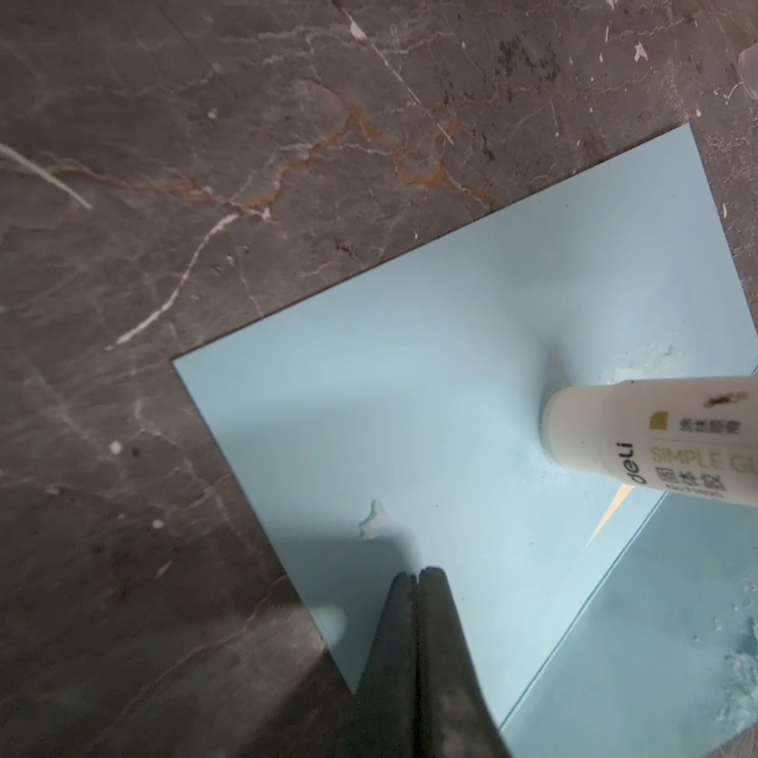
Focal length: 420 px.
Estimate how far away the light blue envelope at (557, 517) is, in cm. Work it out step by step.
True size ≈ 12.9 cm
Opposite edges: (430, 242), (640, 698)
Size in the image = √((640 - 430)² + (698 - 242)²) = 502 px
Distance from the camera = focal length · true size / size in the image = 420 · 12.9 / 502 = 10.8 cm
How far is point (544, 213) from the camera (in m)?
0.136
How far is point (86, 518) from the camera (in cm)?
7.1
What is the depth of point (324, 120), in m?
0.102
